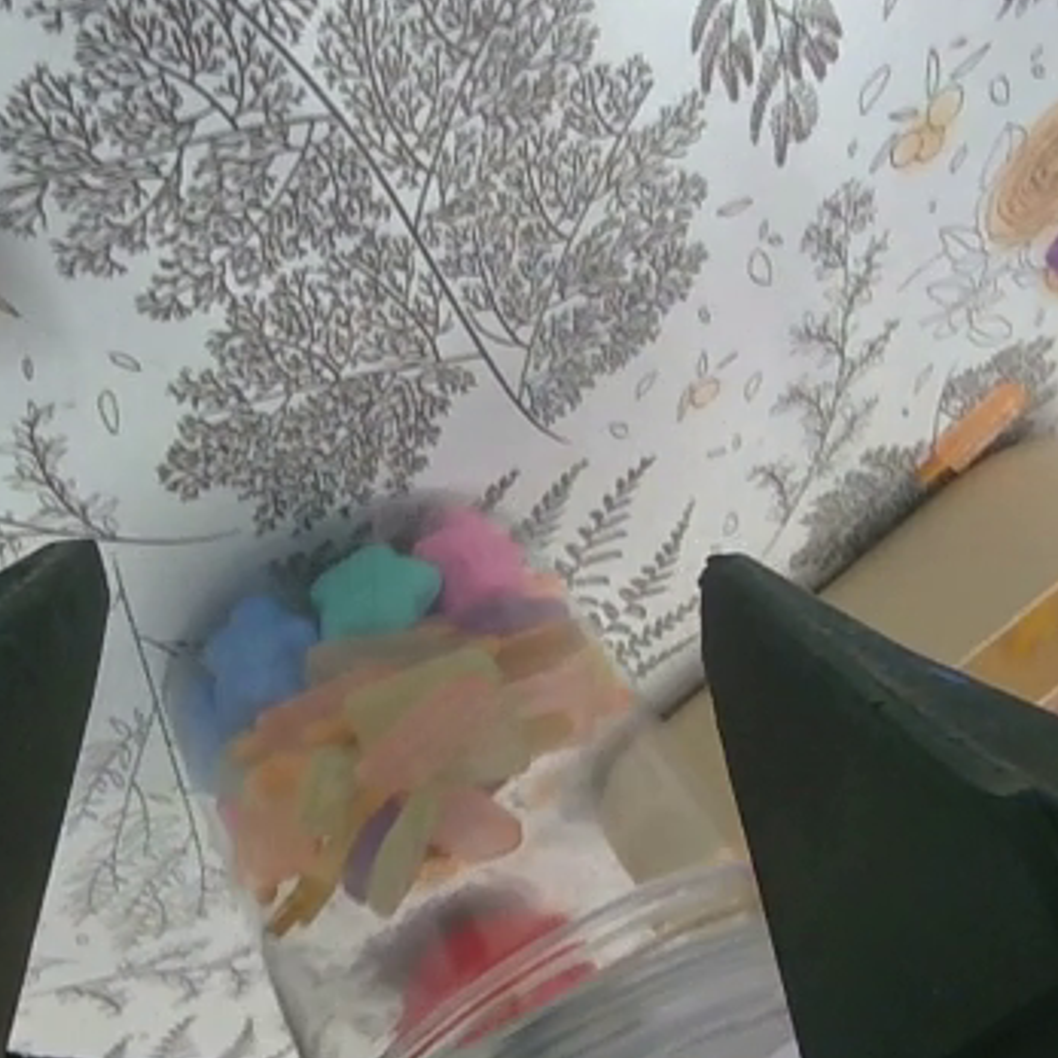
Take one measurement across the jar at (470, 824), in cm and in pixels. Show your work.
True size ~ 7.4 cm
Opposite edges: (253, 909), (657, 752)
Size in pixels = sqrt((657 - 253)**2 + (909 - 752)**2) = 433 px
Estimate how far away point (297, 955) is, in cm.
19.4
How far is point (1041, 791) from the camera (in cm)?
7.5
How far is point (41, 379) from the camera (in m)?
0.17
